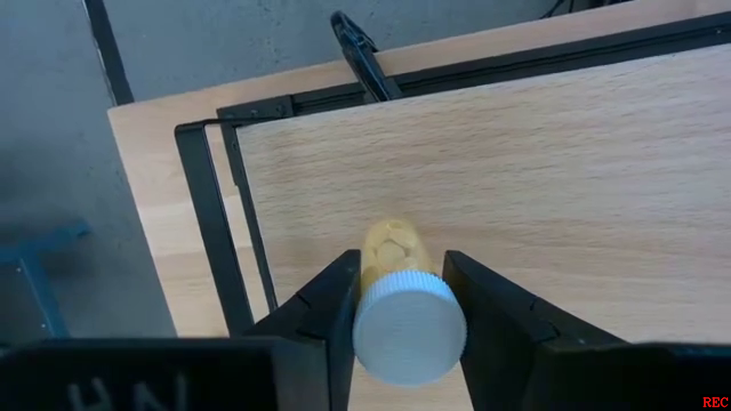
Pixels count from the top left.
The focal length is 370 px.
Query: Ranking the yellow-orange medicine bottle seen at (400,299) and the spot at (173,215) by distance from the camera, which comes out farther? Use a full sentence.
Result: In terms of distance to the camera, between the yellow-orange medicine bottle seen at (400,299) and the spot at (173,215) the larger belongs to the spot at (173,215).
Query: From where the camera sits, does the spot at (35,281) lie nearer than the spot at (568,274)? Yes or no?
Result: no
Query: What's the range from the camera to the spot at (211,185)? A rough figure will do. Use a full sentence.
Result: The depth at the spot at (211,185) is 5in.
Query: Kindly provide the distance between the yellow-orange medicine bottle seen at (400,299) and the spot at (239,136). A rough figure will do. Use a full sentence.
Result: A straight line from the yellow-orange medicine bottle seen at (400,299) to the spot at (239,136) would be 4in long.
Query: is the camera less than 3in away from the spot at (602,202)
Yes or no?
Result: no
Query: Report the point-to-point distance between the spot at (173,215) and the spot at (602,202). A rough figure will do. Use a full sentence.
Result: Measured point to point, the spot at (173,215) and the spot at (602,202) are 12in apart.
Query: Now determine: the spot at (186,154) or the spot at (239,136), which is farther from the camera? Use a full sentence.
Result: Of the two, the spot at (186,154) and the spot at (239,136), the farther is the spot at (239,136).
